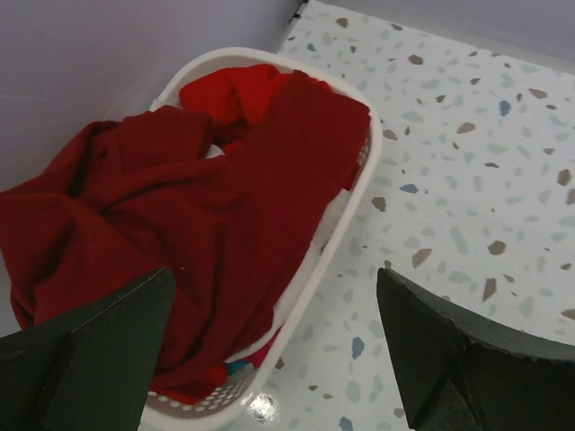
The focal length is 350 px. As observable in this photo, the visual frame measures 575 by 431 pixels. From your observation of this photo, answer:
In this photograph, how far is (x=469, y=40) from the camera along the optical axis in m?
0.45

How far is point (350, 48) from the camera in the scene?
1.529 ft

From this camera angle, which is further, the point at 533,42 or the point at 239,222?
the point at 533,42

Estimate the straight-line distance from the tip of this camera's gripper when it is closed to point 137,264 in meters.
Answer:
0.12

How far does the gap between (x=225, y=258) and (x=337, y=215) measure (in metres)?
0.11

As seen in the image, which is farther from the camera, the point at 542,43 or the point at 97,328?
the point at 542,43

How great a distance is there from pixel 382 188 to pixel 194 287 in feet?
0.82

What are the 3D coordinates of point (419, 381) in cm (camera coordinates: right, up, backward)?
(3.7, -4.7, -10.1)

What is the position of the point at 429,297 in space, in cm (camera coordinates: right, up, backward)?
(4.1, -2.4, -10.6)

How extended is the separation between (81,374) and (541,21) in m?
0.56

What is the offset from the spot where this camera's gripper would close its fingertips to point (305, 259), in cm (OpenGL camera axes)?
(1.9, -1.0, -15.3)

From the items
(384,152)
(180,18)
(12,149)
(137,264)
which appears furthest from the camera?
(384,152)

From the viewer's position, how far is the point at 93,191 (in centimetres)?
25.7

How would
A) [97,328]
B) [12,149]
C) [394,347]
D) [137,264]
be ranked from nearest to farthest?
[97,328] < [394,347] < [137,264] < [12,149]

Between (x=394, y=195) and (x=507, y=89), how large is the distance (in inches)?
7.68

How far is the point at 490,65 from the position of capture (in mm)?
432

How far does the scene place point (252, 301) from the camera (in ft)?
0.84

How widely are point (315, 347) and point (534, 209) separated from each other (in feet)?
0.91

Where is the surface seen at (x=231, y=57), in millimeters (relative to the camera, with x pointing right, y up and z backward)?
(-66, 172, -374)

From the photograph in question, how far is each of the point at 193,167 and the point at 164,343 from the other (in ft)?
0.42

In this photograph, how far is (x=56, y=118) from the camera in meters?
0.28

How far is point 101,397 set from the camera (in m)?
0.09

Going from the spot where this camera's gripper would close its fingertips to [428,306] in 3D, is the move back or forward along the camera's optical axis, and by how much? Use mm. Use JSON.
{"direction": "back", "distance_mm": 50}

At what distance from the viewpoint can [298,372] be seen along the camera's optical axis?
0.36 meters

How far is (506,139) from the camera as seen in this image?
1.317 ft

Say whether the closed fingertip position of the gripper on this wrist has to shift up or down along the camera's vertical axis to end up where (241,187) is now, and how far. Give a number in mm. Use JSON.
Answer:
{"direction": "up", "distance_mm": 48}

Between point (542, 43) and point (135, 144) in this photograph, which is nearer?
point (135, 144)
